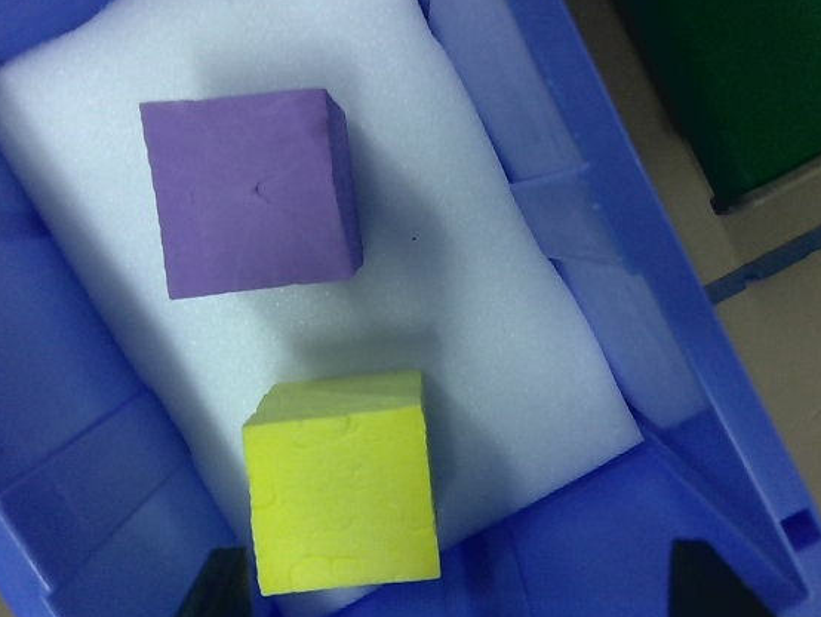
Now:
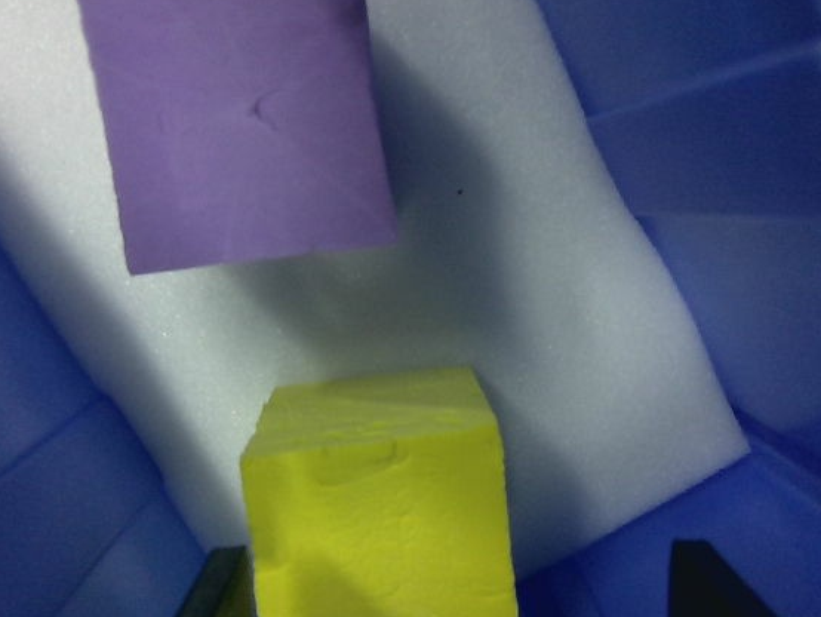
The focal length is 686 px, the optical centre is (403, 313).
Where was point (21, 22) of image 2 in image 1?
[96, 115]
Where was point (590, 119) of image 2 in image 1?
[511, 185]
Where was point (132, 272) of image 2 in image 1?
[172, 297]
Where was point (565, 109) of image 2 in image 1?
[493, 177]
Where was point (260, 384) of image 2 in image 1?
[263, 381]
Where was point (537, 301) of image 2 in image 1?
[473, 321]
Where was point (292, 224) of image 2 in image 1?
[279, 266]
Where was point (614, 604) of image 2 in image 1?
[528, 554]
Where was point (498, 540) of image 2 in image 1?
[422, 489]
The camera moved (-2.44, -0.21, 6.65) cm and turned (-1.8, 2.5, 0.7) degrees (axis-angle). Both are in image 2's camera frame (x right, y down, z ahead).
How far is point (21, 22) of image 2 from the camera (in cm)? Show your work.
In image 1: (96, 115)
Lens distortion: small
With the camera's turn undone = (96, 115) rotated by (1.8, -2.5, -0.7) degrees = (53, 91)
Disparity in y = 91 - 22 = 69 px
Pixels from centre = 91 - 313 = -222 px
Depth = (focal length * move down - pixels from centre * move ahead) / disparity = (686 * (-0.21) - (-222) * 6.65) / 69 = (-144.06 - (-1476.3)) / 69 = 1332.24 / 69 = 19.3 cm
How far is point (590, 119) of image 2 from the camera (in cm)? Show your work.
In image 1: (511, 185)
Lens distortion: small
With the camera's turn undone = (511, 185) rotated by (1.8, -2.5, -0.7) degrees = (479, 162)
Disparity in x = 479 - 590 = -111 px
Pixels from centre = 479 - 403 = 76 px
Depth = (focal length * move right - pixels from centre * move ahead) / disparity = (686 * (-2.44) - 76 * 6.65) / (-111) = (-1673.84 - 505.4) / (-111) = -2179.24 / (-111) = 19.6 cm
